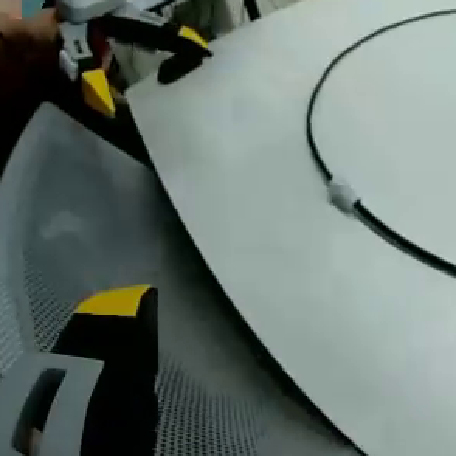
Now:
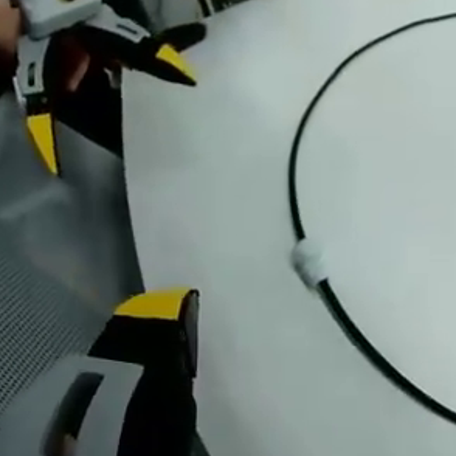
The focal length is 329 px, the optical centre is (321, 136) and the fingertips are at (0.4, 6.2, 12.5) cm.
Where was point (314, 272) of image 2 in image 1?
[348, 196]
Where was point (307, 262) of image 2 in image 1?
[340, 190]
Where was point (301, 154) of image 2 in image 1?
[313, 129]
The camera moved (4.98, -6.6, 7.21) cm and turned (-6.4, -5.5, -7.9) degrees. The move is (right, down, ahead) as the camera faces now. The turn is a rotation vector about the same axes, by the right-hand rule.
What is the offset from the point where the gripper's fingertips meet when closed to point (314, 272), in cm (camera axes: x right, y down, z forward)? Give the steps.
In image 1: (348, 196)
Lens distortion: small
With the camera's turn undone = (348, 196) rotated by (6.4, 5.5, 7.9) degrees = (373, 164)
Parallax in y = 164 - 272 = -108 px
Pixels from centre = 164 - 136 = 28 px
Depth = (focal length * move down - pixels from centre * move ahead) / parallax = (329 * (-6.6) - 28 * 7.21) / (-108) = (-2171.4 - 201.88) / (-108) = -2373.28 / (-108) = 22.0 cm
Right of the camera: about -0.5 cm
Down from the camera: about 9.6 cm
From the fingertips = (right, down, depth) - fingertips = (-0.5, 9.6, 22.0) - (0.4, 6.2, 12.5) = (-0.9, 3.4, 9.5) cm
Between the fingers? no
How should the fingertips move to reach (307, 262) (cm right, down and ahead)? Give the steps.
In image 1: (340, 190)
Lens distortion: small
With the camera's turn undone = (340, 190) rotated by (6.4, 5.5, 7.9) degrees = (366, 157)
Parallax in y = 157 - 262 = -105 px
Pixels from centre = 157 - 136 = 21 px
Depth = (focal length * move down - pixels from centre * move ahead) / parallax = (329 * (-6.6) - 21 * 7.21) / (-105) = (-2171.4 - 151.41) / (-105) = -2322.81 / (-105) = 22.1 cm
Right of the camera: about -1.0 cm
Down from the camera: about 9.0 cm
From the fingertips = (right, down, depth) - fingertips = (-1.0, 9.0, 22.1) - (0.4, 6.2, 12.5) = (-1.4, 2.8, 9.6) cm
Between the fingers? no
